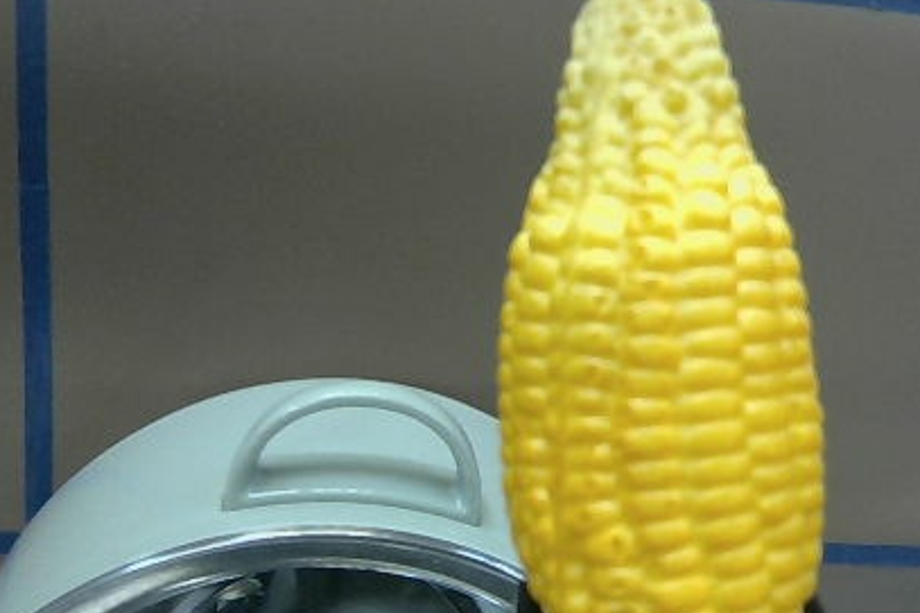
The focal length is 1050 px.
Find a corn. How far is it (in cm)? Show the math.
Pixel: (656, 365)
Endpoints: (500, 378), (814, 373)
Size in the image = sqrt((814 - 500)^2 + (378 - 373)^2) = 314 px
Real size ≈ 4.1 cm
Depth = focal length * real size / size in the image = 1050 * 4.1 / 314 = 13.7 cm
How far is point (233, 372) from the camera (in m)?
0.408
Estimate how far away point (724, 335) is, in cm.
12.8
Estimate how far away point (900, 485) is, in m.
0.478
